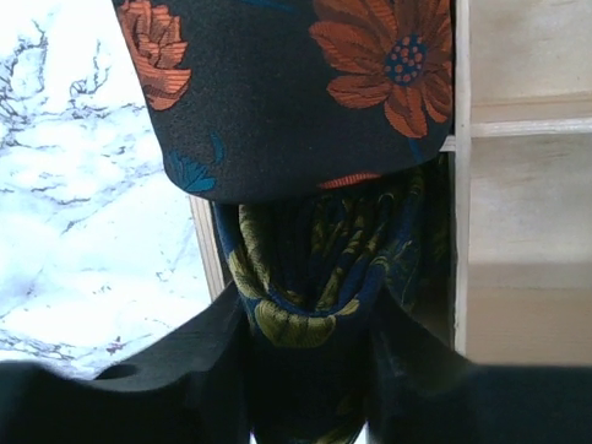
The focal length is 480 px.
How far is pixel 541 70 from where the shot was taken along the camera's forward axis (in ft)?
0.49

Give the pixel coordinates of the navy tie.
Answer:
(308,275)

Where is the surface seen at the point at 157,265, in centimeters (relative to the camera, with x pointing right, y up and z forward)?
(-6.4, -2.0, 22.8)

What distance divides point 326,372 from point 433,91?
2.34 inches

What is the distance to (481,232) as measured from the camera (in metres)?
0.18

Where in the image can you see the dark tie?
(296, 55)

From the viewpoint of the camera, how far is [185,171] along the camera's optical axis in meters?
0.08

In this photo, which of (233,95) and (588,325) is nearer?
(233,95)

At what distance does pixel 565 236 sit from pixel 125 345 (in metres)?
0.21

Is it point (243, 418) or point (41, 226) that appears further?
point (41, 226)

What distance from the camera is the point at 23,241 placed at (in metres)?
0.24

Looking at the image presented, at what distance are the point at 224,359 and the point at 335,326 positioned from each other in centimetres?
2.2

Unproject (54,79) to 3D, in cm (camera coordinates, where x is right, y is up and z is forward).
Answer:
(-9.8, 5.8, 20.3)

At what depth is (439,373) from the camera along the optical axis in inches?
2.80

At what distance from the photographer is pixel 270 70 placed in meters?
0.07

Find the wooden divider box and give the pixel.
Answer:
(576,117)

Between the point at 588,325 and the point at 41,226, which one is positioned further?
the point at 41,226

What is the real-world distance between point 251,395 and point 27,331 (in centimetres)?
20.8

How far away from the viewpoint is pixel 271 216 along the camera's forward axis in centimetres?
10.3

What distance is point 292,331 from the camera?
9.5cm
